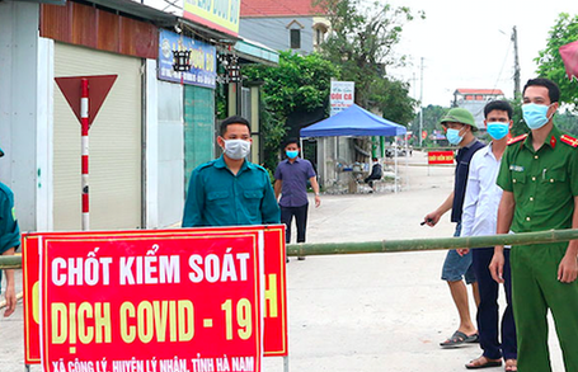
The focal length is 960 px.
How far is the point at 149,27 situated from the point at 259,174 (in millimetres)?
12957

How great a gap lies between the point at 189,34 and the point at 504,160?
16.0 metres

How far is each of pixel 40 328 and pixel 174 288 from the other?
71 centimetres

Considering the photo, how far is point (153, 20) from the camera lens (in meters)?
18.9

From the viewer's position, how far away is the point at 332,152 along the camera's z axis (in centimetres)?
3946

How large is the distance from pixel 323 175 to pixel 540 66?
10.2 metres

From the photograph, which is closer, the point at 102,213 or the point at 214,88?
the point at 102,213

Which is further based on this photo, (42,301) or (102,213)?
(102,213)

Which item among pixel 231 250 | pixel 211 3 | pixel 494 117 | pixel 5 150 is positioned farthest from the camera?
pixel 211 3

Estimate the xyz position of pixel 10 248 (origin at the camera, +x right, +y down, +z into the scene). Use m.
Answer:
(-1.64, 0.37, 5.78)

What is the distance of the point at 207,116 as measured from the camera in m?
22.9

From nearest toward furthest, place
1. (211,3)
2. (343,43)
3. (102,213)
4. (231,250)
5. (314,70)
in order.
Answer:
1. (231,250)
2. (102,213)
3. (211,3)
4. (314,70)
5. (343,43)

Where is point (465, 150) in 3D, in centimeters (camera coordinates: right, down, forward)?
(145, -29, 788)

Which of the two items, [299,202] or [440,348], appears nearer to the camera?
[440,348]

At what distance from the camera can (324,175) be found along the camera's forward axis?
37180 millimetres

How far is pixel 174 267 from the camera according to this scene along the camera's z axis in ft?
15.9

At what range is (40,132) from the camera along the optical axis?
1449 cm

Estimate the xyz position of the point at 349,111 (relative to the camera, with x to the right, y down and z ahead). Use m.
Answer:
(1.99, -2.44, 31.41)

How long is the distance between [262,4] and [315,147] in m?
41.2

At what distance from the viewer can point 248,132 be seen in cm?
648

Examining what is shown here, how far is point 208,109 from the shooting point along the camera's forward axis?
907 inches

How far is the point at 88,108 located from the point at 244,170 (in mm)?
5620

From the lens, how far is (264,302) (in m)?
4.95
